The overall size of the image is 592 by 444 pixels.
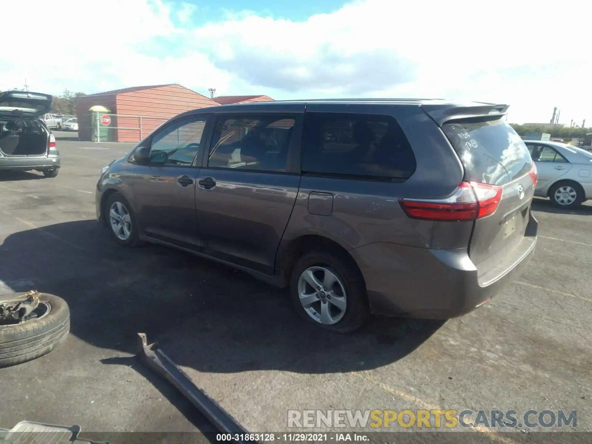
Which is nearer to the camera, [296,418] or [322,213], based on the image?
[296,418]

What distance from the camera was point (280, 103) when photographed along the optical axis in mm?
4031

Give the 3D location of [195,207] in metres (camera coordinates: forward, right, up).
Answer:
(4.48, -1.03, 0.15)

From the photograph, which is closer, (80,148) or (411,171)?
(411,171)

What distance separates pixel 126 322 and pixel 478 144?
10.6 ft

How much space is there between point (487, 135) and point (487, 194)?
0.65 m

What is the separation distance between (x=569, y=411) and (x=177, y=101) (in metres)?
37.2

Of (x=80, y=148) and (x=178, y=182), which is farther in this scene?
(x=80, y=148)

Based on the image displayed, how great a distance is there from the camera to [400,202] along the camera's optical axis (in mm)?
3035

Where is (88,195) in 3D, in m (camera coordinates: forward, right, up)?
(9.47, -4.53, 0.58)

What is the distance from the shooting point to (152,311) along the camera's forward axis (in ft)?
13.1

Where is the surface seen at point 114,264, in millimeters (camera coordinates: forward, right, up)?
(5105, -2137, -498)

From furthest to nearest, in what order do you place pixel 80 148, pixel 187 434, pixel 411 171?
pixel 80 148 → pixel 411 171 → pixel 187 434

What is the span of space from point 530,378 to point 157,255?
13.8 feet

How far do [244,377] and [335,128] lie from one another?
2.04 metres

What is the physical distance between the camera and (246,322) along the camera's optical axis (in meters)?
3.84

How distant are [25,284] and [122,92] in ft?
103

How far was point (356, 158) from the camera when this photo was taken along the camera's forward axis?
3361 mm

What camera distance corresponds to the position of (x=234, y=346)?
3.46m

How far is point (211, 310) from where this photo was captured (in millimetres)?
4039

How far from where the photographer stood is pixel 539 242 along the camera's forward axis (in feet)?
21.4

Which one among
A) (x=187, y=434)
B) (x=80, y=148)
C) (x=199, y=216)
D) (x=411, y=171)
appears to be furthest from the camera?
(x=80, y=148)

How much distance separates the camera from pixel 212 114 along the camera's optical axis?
455 centimetres
